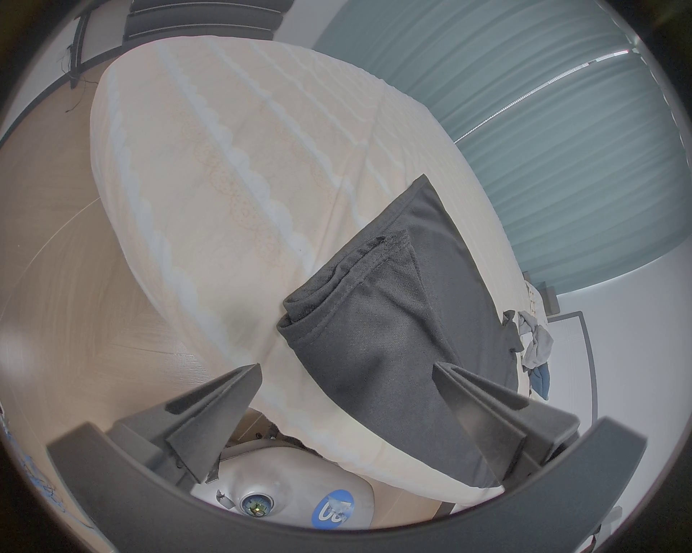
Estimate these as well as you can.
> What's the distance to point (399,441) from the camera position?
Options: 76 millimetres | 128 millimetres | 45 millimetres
128 millimetres
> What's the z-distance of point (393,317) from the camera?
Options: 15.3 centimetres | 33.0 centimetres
15.3 centimetres
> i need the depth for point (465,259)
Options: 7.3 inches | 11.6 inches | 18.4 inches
11.6 inches
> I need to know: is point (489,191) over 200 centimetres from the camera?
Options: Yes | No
No
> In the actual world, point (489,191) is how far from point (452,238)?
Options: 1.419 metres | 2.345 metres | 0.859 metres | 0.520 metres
1.419 metres
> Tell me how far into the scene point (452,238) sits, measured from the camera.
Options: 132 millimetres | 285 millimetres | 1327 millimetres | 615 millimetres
285 millimetres
